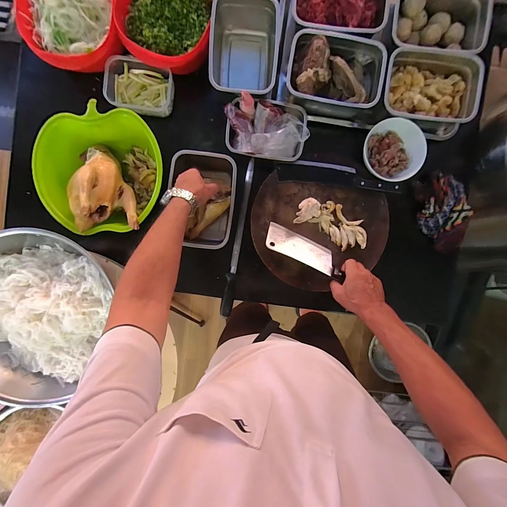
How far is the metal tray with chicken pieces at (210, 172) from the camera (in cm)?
59.5
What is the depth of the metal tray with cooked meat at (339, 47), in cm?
56.7
